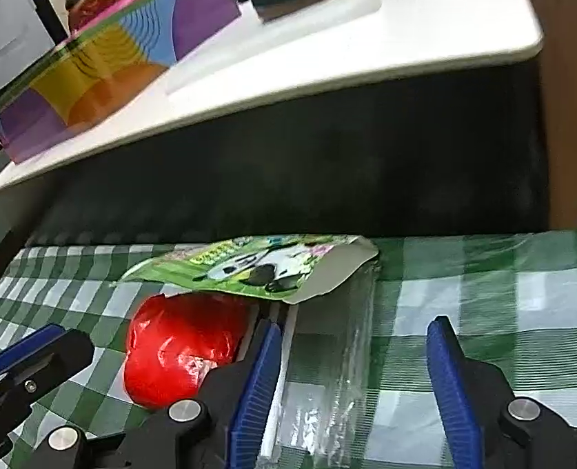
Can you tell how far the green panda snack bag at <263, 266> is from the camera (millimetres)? 172 mm
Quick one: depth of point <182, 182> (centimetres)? 25.9 cm
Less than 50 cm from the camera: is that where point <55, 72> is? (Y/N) Y
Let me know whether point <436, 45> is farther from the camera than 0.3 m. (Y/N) N
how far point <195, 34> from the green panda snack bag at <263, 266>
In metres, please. 0.311 m
